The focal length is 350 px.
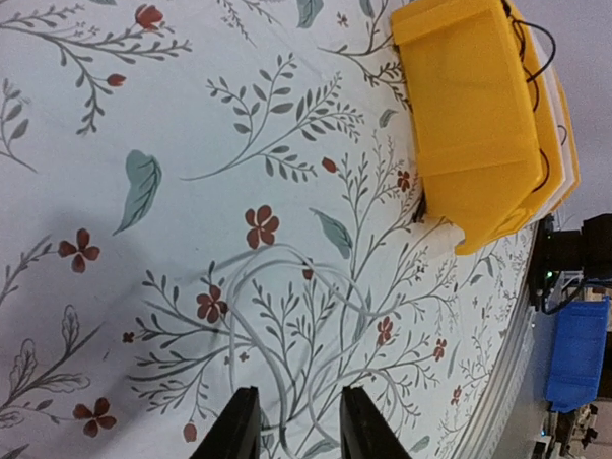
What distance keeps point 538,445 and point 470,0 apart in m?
0.844

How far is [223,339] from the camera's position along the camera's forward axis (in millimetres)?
120

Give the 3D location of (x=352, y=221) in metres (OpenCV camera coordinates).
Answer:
(0.023, -0.004, 0.169)

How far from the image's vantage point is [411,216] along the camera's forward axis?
0.668ft

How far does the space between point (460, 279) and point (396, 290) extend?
0.089 metres

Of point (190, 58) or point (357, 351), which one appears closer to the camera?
point (190, 58)

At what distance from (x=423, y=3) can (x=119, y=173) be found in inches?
8.13

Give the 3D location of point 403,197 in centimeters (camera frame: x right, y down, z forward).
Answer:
(5.8, -1.9, 19.9)

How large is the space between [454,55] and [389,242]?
4.70 inches

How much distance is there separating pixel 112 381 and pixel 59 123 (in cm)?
8.4

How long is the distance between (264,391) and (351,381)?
0.176 feet

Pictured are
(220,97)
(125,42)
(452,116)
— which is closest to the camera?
(125,42)

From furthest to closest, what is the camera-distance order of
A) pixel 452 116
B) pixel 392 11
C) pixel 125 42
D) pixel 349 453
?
pixel 392 11, pixel 452 116, pixel 125 42, pixel 349 453

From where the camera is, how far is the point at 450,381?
0.236 m

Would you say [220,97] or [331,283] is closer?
[220,97]

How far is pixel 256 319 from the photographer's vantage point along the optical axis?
0.130 m

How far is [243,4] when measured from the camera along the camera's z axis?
0.132 m

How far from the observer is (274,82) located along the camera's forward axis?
0.465 ft

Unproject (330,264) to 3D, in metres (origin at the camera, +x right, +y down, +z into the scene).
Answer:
(0.011, 0.016, 0.157)

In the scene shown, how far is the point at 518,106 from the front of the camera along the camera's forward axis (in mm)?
148

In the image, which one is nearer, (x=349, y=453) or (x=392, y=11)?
(x=349, y=453)

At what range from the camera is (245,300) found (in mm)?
128

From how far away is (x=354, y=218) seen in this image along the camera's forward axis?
0.169 meters
